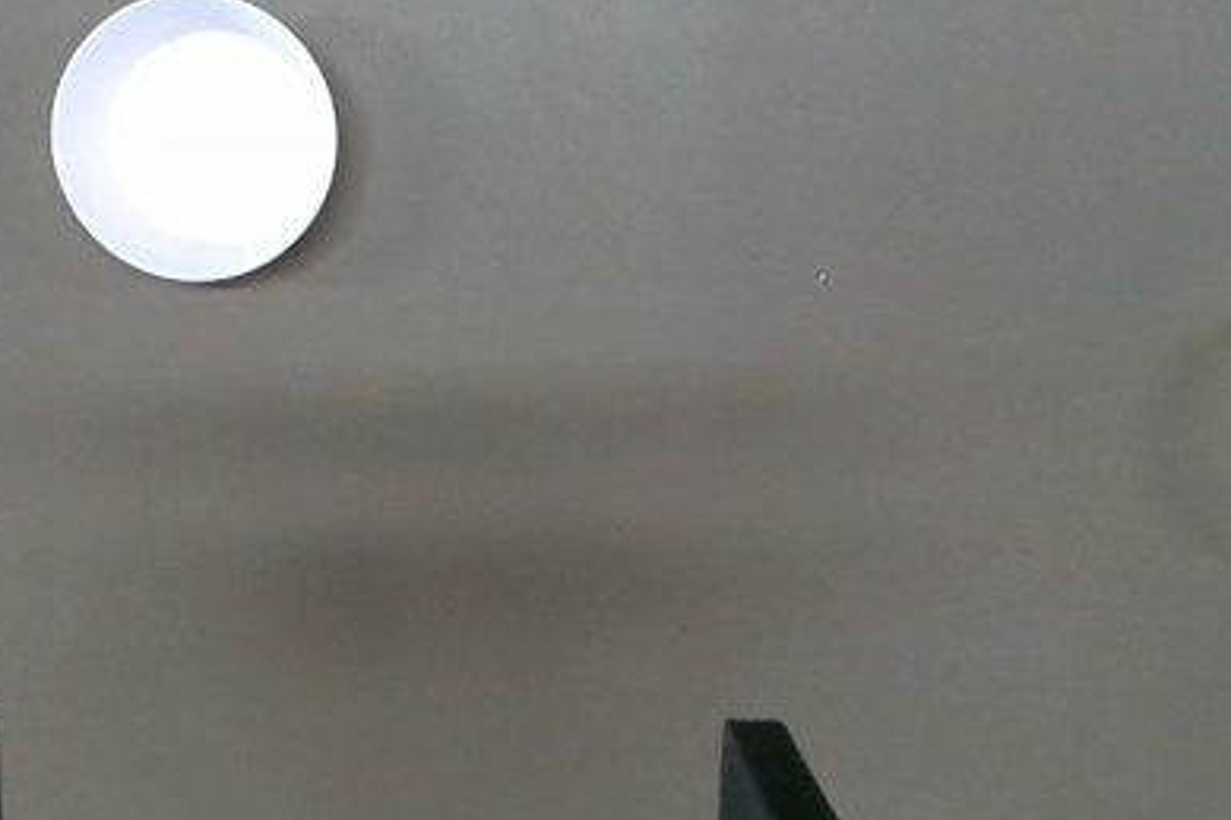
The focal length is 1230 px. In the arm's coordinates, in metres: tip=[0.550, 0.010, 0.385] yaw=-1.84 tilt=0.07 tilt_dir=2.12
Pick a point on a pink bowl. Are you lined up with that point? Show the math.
Pink bowl: at (197, 134)
Spot straight below the gripper: (465, 293)
Gap right in the picture ~ -0.119 m
Gap up in the picture ~ 0.073 m
Picture right, in the arm's axes = (cos(yaw), sin(yaw)) = (cos(-1.84), sin(-1.84)) = (-0.266, -0.964)
Picture up, in the arm's axes = (-sin(yaw), cos(yaw)) = (0.964, -0.266)
Move = gap right * picture right + gap up * picture up = -0.119 * (-0.266, -0.964) + 0.073 * (0.964, -0.266) = (0.102, 0.095) m
New position = tip + move = (0.550, 0.010) + (0.102, 0.095) = (0.652, 0.105) m
Length of the move = sqrt(0.102**2 + 0.095**2) = 0.139 m
Lined up (within 0.02 m)? 0.139 >= 0.02, so no
